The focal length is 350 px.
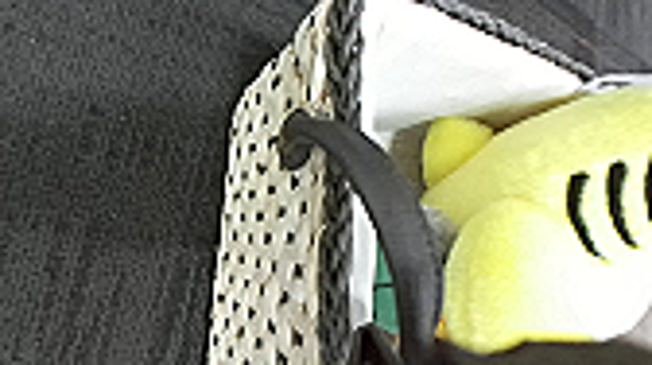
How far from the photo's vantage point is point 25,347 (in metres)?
0.221

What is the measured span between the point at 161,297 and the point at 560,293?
0.850ft

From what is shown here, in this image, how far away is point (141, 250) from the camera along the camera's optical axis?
256mm

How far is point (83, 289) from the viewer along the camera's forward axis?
9.34 inches

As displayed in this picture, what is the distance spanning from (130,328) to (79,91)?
0.557 ft

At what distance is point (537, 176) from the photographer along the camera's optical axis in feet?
0.685

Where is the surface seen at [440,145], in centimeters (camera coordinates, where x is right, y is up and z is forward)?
(9.7, 3.8, 28.3)

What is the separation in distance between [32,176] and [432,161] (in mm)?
288

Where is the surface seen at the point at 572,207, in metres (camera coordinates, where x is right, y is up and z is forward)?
(0.145, -0.009, 0.200)

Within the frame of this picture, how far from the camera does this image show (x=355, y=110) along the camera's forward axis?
14.7 centimetres

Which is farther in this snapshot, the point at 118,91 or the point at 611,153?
the point at 118,91

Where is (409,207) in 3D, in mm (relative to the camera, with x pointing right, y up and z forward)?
(28, -5, 110)

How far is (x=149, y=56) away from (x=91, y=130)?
6.9 centimetres

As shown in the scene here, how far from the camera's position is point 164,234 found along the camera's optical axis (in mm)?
264

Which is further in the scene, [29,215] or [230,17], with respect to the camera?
[230,17]

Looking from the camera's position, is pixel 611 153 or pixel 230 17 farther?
pixel 230 17

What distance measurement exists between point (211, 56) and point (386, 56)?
156mm

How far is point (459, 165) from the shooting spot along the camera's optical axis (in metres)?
0.271

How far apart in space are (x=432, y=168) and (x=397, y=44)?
4.84 inches

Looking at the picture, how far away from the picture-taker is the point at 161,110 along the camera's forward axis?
266 mm

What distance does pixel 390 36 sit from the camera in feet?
0.623
